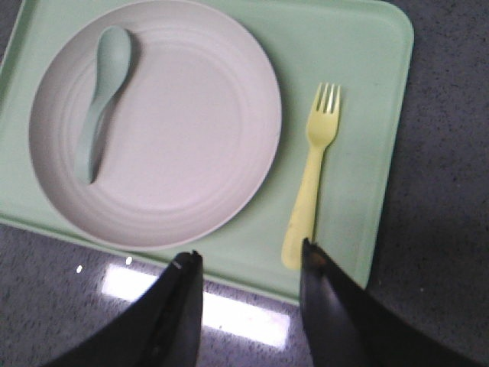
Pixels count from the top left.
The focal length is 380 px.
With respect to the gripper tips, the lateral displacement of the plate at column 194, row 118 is 4.8 centimetres left.
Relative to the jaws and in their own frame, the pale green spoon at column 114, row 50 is 12.3 centimetres left, 5.6 centimetres up and 27.1 centimetres forward.
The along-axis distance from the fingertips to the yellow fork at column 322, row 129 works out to 21.4 centimetres.
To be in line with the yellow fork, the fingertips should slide 6.3 centimetres right.
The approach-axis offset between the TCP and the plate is 24.0 centimetres.
